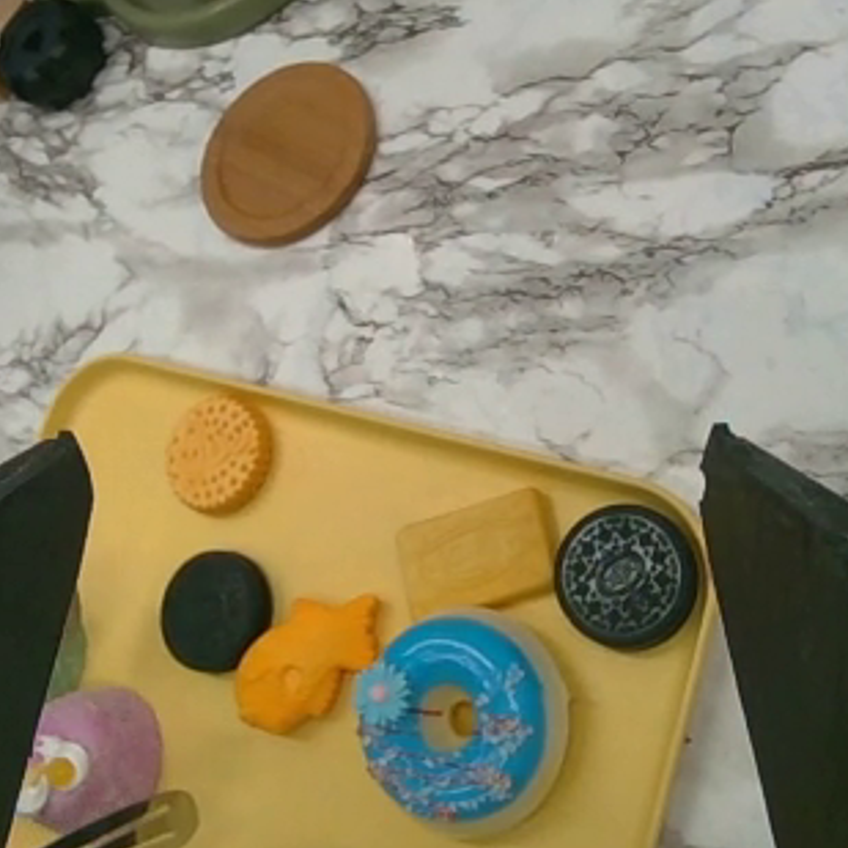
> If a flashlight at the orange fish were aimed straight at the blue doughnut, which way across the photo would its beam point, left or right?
right
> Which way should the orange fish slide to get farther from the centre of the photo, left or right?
left
